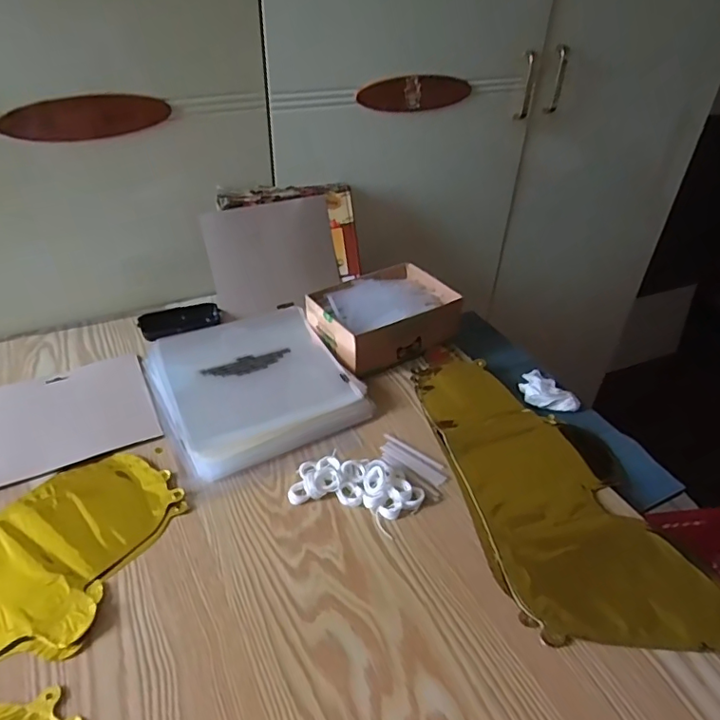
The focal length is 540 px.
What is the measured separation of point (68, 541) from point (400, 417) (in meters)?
0.373

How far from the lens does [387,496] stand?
549 millimetres

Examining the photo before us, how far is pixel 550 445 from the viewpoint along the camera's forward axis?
613mm

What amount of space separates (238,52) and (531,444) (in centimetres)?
63.6

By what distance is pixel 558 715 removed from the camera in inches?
16.02

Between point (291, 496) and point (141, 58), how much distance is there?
0.604 meters

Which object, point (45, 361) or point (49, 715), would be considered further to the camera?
point (45, 361)

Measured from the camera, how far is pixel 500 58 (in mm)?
887

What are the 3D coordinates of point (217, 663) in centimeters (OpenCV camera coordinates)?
(-11.4, 24.3, 42.8)

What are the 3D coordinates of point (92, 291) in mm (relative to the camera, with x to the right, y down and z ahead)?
(-396, -102, 794)

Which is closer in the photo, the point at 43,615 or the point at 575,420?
the point at 43,615

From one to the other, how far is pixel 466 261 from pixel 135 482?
817 millimetres

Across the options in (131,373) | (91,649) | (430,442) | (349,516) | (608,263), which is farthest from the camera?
(608,263)

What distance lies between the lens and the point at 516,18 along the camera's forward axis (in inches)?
33.08

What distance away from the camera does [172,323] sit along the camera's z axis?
2.555 ft

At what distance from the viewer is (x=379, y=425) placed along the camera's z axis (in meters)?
0.646

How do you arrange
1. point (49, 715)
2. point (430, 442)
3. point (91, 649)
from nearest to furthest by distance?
point (49, 715)
point (91, 649)
point (430, 442)

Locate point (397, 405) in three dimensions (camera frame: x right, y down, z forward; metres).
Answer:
(0.047, 0.057, 0.675)

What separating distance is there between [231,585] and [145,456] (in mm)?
198

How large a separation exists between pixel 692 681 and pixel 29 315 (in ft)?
2.861

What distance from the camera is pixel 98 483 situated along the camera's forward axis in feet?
1.852

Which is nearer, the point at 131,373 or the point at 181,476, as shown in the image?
the point at 181,476

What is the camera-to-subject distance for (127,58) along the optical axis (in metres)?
0.705
